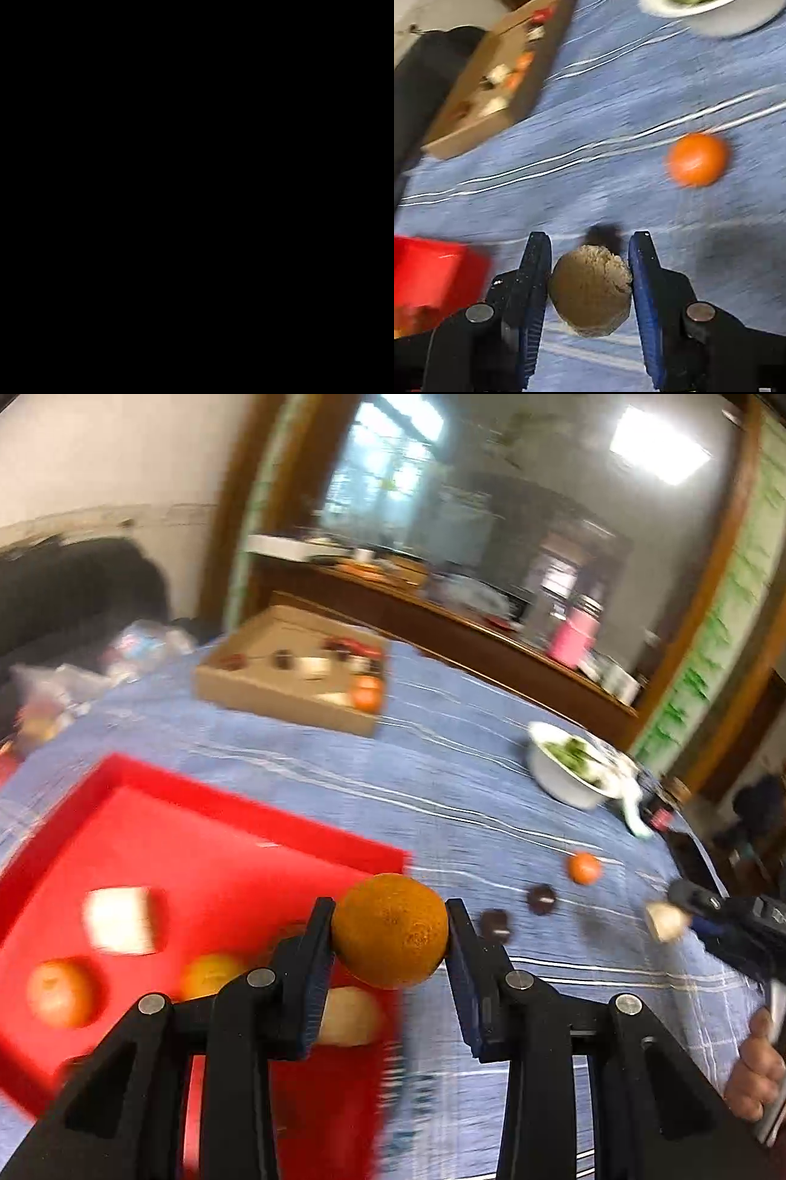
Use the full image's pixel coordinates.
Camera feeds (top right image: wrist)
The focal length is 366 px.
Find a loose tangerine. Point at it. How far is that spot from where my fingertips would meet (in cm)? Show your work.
Where the fingertips would meet: at (592, 247), depth ≈ 12.9 cm
Loose tangerine: at (697, 158), depth ≈ 20.3 cm
Forward = object depth - fingertip depth = 20.3 - 12.9 = 7.4 cm
Right of the fingertips ≈ 6.0 cm
Down from the fingertips ≈ -3.0 cm
Total distance = sqrt(forward^2 + right^2 + down^2) = sqrt(7.4^2 + 6.0^2 + (-3.0)^2) = 10.0 cm
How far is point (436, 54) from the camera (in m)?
1.262
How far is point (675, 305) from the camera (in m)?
0.080
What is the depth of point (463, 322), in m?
0.072
